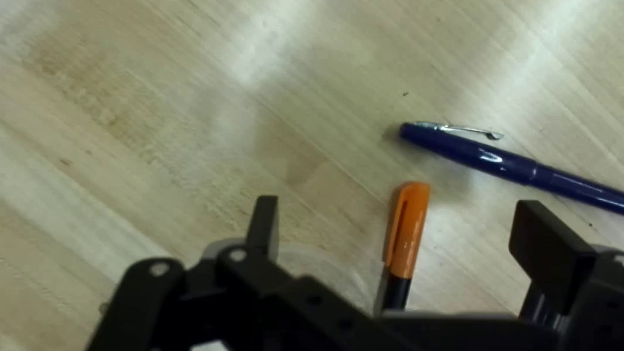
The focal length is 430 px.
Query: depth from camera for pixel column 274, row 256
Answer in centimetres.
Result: Approx. 13.8 centimetres.
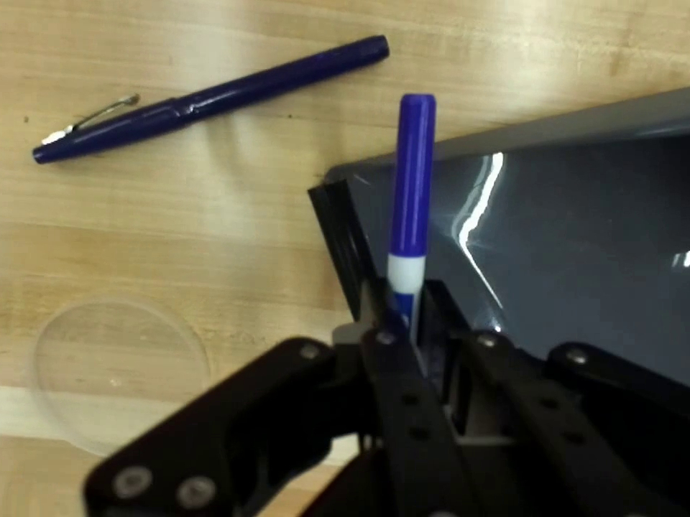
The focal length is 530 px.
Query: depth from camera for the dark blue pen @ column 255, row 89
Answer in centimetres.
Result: Approx. 19.5 centimetres.
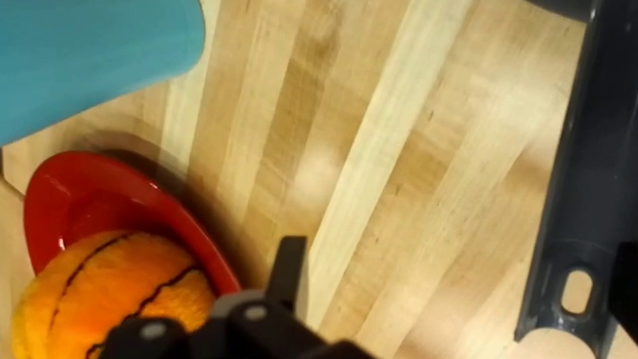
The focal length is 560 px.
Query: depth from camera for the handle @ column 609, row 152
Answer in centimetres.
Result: Approx. 15.8 centimetres.
